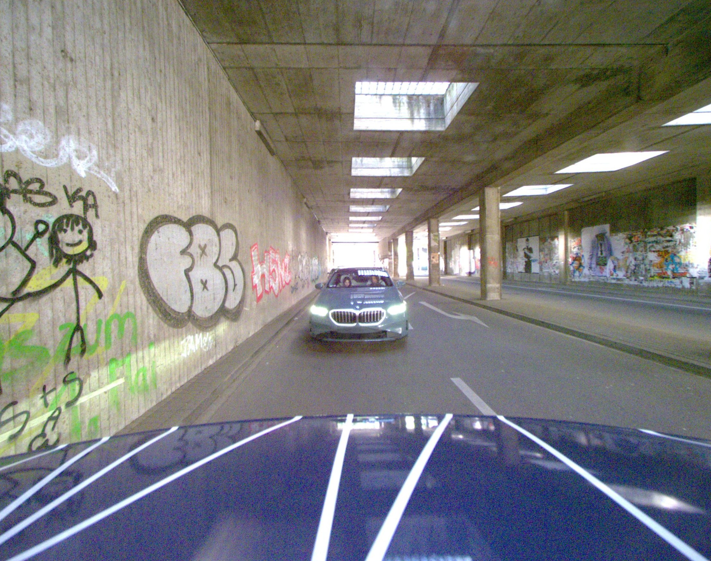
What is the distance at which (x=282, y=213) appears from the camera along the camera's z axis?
380 inches

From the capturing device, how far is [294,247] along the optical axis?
11525 millimetres

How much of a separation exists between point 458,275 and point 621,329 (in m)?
29.0

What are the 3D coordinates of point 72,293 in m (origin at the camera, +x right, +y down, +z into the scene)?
(-2.20, 0.10, 2.23)

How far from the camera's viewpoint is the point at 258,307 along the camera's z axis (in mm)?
6871

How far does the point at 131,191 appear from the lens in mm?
2839

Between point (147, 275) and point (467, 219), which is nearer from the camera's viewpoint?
point (147, 275)

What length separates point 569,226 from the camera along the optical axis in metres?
17.7

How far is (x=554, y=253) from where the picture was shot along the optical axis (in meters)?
19.2

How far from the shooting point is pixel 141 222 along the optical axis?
2974mm

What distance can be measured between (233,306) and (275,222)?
3.92 metres

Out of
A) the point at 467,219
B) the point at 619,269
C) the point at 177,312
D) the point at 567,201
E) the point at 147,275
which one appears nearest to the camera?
the point at 147,275

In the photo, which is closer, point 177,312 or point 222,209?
point 177,312

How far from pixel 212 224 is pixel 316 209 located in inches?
511

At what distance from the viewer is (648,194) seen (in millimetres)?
13044

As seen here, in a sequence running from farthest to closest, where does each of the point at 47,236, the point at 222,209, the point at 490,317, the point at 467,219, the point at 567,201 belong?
the point at 467,219 → the point at 567,201 → the point at 490,317 → the point at 222,209 → the point at 47,236

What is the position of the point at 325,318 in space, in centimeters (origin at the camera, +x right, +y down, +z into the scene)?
(-55, 67, 521)

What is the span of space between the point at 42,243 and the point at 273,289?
20.6 feet

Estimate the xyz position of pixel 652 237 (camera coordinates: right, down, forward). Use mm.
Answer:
(12958, -1921, 12949)

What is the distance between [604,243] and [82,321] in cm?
2011

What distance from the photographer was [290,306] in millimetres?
10727

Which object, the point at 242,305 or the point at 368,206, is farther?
the point at 368,206

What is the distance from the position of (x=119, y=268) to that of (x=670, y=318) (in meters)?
12.1
